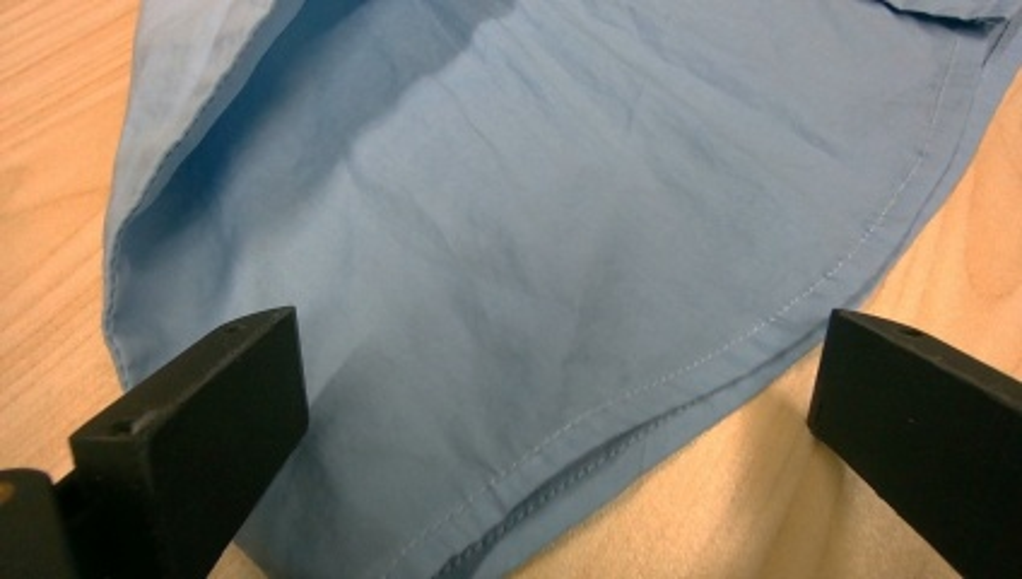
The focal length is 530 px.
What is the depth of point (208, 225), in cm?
10.6
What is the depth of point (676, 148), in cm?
12.4
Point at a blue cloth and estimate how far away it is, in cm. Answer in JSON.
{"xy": [565, 199], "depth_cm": 11.7}
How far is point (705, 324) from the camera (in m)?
0.102
